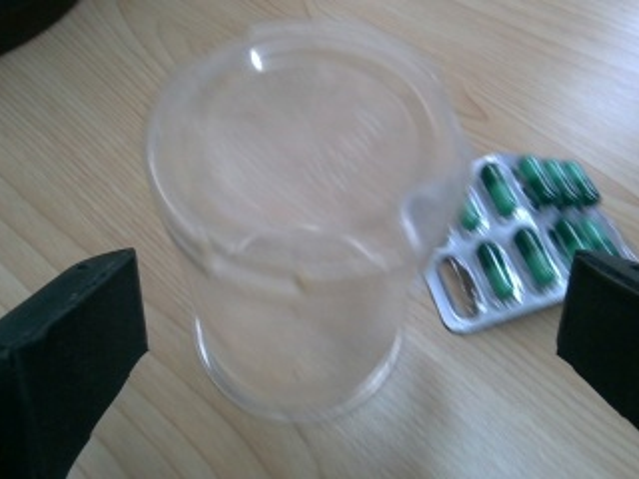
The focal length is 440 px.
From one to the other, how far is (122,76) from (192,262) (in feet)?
0.324

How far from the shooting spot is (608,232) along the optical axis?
0.520ft

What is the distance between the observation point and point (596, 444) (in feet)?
0.437

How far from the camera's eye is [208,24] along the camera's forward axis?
0.207 m

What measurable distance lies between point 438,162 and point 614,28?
0.136 meters

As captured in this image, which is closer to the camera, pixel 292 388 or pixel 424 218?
pixel 292 388

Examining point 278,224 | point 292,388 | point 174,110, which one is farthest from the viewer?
point 174,110

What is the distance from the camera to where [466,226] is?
0.501ft

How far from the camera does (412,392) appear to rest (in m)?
0.137

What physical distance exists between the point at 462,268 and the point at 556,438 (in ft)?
0.192

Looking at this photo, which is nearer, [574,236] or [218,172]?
[574,236]

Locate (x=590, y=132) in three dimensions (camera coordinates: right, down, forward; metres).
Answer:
(0.116, -0.046, 0.188)

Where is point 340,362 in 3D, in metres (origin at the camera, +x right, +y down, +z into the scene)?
(0.007, 0.040, 0.140)

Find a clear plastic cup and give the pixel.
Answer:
[298, 230]

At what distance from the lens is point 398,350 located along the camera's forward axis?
14.2 cm

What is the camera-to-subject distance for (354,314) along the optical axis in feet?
0.482

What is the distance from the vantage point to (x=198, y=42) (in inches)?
7.92
